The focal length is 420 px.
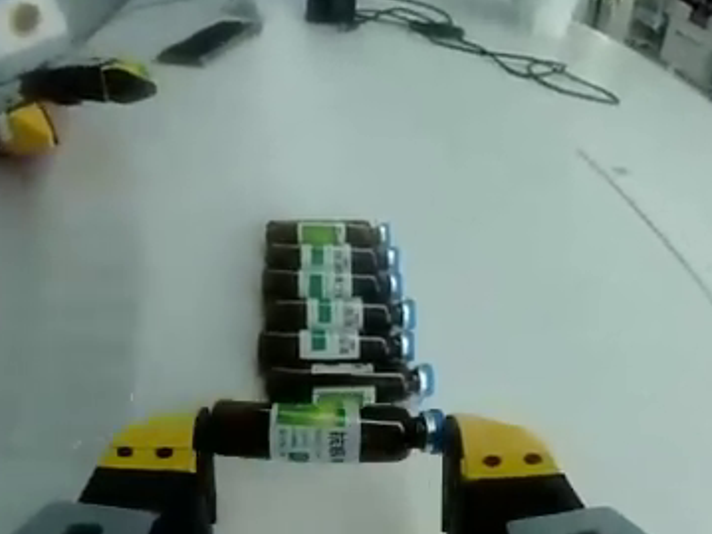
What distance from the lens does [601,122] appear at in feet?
1.35

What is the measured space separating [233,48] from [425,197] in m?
0.37

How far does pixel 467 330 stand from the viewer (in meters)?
0.21

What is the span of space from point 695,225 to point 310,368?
0.35m

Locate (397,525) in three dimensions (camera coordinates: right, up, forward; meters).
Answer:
(0.017, -0.101, 0.142)

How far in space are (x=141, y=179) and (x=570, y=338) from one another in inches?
11.72

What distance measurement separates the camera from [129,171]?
10.96 inches

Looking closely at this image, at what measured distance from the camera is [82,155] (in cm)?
29.0

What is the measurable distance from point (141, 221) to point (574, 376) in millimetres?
267

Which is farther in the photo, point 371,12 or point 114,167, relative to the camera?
point 371,12

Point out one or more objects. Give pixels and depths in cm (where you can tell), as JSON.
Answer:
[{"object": "white table", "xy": [637, 382], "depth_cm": 18.7}, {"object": "medicine bottle", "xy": [320, 431], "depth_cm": 9.8}, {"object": "black cable", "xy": [478, 44]}]

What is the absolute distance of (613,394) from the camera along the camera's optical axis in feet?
0.60

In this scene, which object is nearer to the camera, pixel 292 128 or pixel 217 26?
pixel 292 128

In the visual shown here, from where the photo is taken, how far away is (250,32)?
518 mm

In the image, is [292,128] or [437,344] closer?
[437,344]

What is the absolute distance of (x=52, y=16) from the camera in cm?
23.0

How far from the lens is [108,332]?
186 mm

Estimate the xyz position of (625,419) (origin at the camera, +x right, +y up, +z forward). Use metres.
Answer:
(0.136, -0.082, 0.172)
